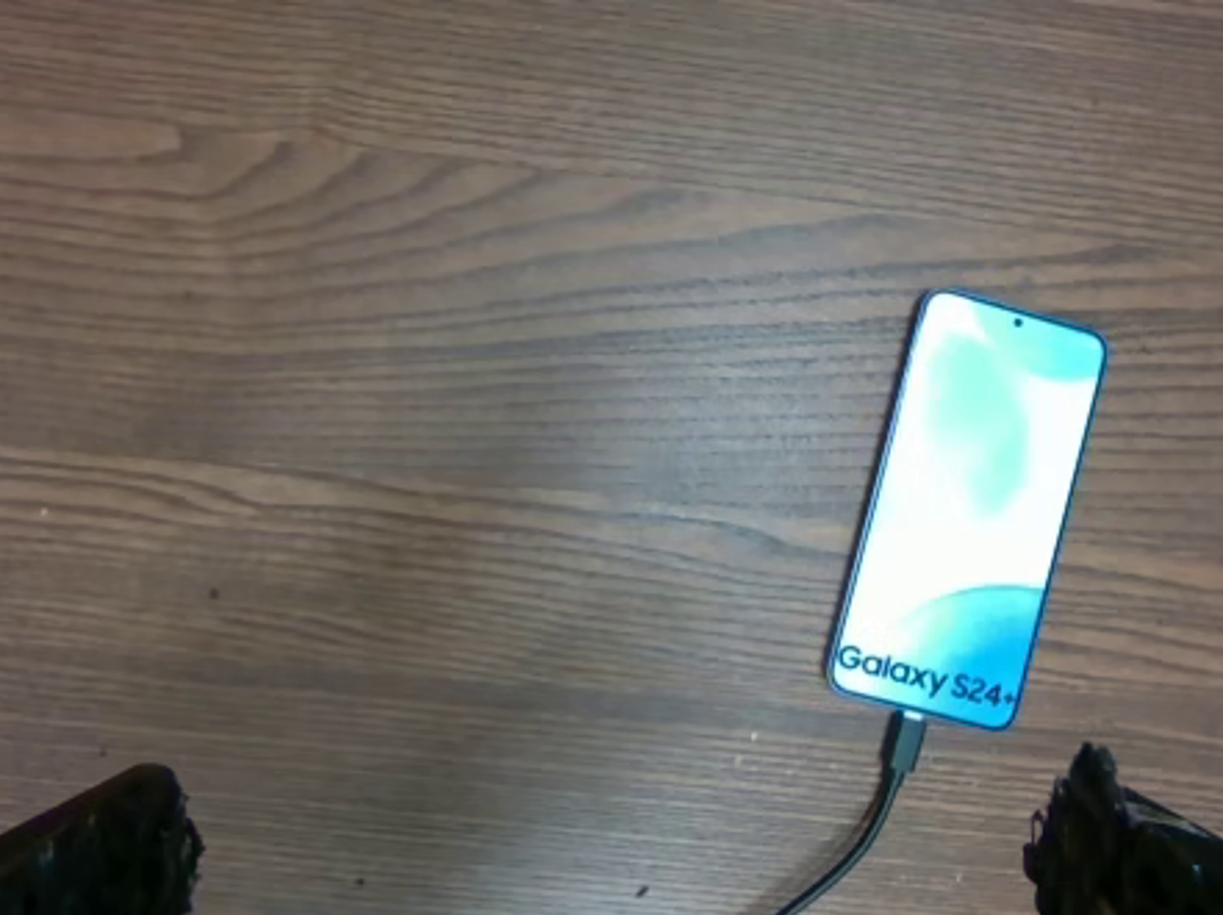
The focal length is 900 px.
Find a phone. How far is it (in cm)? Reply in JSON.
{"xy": [1002, 372], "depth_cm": 34.0}
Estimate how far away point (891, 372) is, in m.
0.346
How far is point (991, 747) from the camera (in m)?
0.348
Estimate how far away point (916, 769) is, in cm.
34.6
